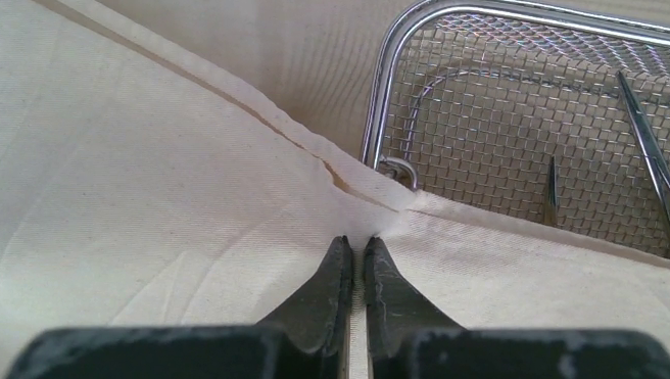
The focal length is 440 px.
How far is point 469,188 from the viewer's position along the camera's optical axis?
213 millimetres

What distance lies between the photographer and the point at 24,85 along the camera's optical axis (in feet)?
0.683

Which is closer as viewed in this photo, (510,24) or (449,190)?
(510,24)

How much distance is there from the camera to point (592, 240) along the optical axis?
0.632 feet

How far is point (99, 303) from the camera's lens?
0.226m

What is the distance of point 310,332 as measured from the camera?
73 millimetres

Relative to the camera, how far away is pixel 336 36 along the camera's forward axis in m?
0.198

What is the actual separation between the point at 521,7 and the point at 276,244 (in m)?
0.153

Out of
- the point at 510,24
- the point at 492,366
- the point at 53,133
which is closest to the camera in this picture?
the point at 492,366

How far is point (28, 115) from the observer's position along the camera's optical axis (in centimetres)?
21.2

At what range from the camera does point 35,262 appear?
0.741 feet

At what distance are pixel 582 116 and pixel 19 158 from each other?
26.8 centimetres

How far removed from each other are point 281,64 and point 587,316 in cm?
18.2

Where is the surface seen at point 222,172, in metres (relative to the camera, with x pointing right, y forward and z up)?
(-0.051, 0.204, 0.008)

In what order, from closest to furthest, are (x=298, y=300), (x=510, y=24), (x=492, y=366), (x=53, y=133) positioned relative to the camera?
(x=492, y=366)
(x=298, y=300)
(x=510, y=24)
(x=53, y=133)

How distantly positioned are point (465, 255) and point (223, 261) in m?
0.113

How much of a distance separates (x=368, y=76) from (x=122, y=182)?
126mm

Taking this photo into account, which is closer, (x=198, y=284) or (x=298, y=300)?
(x=298, y=300)

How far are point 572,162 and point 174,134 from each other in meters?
0.191

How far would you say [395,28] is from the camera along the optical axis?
192 mm

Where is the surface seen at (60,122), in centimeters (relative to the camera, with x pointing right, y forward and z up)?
(-12.7, 21.1, 3.1)

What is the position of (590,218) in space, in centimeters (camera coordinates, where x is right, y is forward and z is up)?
(13.1, 21.5, -1.5)

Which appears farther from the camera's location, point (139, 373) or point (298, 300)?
point (298, 300)
